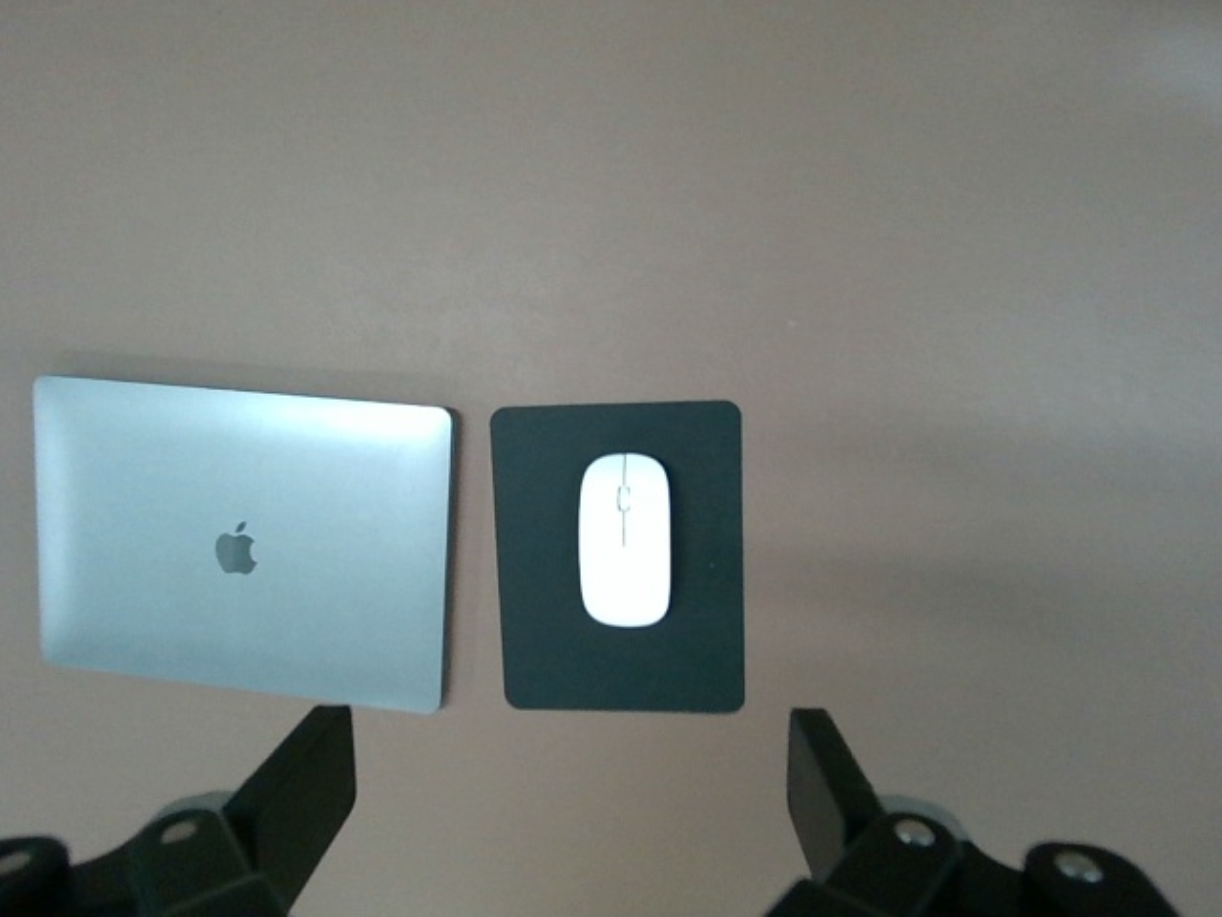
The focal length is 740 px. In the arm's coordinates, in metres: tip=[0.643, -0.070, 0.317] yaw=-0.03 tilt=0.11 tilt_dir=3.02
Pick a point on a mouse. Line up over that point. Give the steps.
Mouse: at (625, 486)
Going straight down, the gripper lands at: (654, 525)
Error right in the image: about -0.019 m
Error up in the image: about 0.024 m
Image right, in the arm's axes = (cos(yaw), sin(yaw)) = (cos(-0.03), sin(-0.03)) = (1.000, -0.030)
Image up, in the arm's axes = (-sin(yaw), cos(yaw)) = (0.030, 1.000)
Move = error right * image right + error up * image up = -0.019 * (1.000, -0.030) + 0.024 * (0.030, 1.000) = (-0.018, 0.025) m
Target = tip + move = (0.643, -0.070) + (-0.018, 0.025) = (0.625, -0.045) m
Length of the move = sqrt((-0.018)^2 + 0.025^2) = 0.031 m
Already lined up (within 0.02 m)? 0.031 >= 0.02, so no
